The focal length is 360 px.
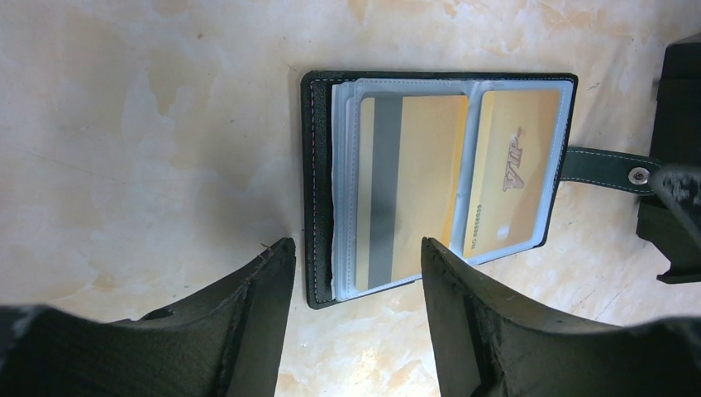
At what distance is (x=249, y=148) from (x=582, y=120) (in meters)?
0.195

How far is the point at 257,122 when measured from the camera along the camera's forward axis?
5.17 inches

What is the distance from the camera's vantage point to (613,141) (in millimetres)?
233

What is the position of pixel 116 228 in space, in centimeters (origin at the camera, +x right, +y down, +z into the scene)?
(-8.2, 1.0, 12.1)

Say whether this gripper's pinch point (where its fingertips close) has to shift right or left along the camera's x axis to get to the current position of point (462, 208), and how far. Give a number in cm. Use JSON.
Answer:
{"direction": "right", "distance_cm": 5.3}

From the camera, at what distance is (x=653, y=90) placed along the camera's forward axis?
23.6cm

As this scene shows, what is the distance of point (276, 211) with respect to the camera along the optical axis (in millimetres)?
145

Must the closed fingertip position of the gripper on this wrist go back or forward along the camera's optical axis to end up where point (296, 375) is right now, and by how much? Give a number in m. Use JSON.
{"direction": "forward", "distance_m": 0.028}

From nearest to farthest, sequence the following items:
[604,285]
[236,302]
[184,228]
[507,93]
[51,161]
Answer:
[236,302] → [51,161] → [184,228] → [507,93] → [604,285]

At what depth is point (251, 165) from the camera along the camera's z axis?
13.5 cm

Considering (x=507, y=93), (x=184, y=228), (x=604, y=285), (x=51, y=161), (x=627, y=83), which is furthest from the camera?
(x=604, y=285)

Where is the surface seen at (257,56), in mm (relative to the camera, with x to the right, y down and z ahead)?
(-35, -50, 124)

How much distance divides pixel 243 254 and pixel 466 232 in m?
0.109

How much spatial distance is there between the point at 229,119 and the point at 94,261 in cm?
6.7

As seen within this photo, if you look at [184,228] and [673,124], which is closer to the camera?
[184,228]

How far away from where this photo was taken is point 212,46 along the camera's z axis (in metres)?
0.118

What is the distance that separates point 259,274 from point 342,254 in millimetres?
57

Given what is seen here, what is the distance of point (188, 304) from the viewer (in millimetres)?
79

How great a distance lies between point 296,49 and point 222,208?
65 mm

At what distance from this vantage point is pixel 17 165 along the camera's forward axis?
0.105 m

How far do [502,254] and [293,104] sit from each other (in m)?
0.144

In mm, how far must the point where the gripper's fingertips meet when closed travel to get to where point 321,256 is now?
16

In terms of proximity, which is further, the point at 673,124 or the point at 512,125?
the point at 673,124

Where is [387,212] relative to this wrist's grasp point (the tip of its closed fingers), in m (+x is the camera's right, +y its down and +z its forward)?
(0.013, -0.013, 0.007)

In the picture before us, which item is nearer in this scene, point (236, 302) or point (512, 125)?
point (236, 302)

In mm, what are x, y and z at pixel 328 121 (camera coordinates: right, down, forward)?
(-10, -29, 133)

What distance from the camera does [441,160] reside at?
161mm
